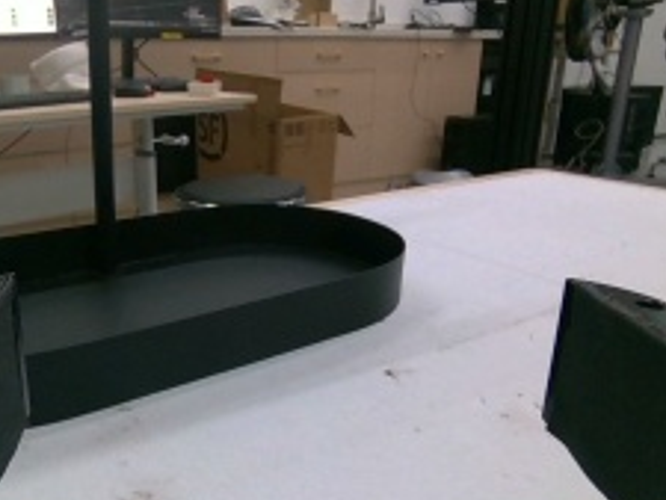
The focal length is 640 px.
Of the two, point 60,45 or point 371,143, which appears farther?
point 371,143

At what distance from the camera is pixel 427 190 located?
0.65 metres

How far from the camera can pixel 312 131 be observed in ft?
7.74

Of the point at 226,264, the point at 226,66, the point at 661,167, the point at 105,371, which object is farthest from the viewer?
the point at 661,167

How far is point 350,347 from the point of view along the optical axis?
31.0cm

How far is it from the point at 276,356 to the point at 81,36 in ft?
6.04

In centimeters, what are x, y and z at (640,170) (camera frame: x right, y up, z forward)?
(167.2, 43.6, 391.3)

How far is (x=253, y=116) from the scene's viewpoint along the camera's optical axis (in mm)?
2344

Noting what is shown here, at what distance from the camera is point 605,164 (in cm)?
354.5

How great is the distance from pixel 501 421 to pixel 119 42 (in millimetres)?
2096

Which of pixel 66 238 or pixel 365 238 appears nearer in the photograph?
pixel 66 238

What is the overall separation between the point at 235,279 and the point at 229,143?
2.14m

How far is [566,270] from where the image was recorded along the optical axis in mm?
437

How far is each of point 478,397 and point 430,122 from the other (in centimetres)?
329.3

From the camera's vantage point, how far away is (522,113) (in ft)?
5.08

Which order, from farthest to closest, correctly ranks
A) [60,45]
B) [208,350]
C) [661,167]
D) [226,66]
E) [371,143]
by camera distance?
[661,167] → [371,143] → [226,66] → [60,45] → [208,350]

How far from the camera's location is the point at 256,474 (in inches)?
8.32

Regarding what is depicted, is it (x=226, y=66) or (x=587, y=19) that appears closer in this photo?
(x=226, y=66)

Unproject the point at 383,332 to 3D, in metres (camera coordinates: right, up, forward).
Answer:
(0.024, -0.041, 0.328)

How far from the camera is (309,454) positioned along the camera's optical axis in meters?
0.23

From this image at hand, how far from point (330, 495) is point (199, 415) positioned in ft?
0.21

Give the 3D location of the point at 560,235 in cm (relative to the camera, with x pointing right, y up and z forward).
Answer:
(16.7, 1.0, 51.8)

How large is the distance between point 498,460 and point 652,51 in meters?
4.79
